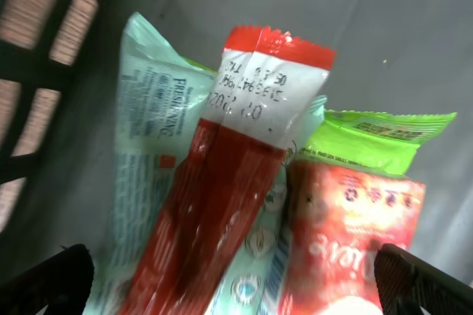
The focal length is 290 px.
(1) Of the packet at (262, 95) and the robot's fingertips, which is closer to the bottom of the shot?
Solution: The robot's fingertips are closer to the bottom edge than the packet at (262, 95).
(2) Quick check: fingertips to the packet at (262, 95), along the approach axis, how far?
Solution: About 13 millimetres, forward only.
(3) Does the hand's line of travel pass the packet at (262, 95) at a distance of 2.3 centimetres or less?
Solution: No
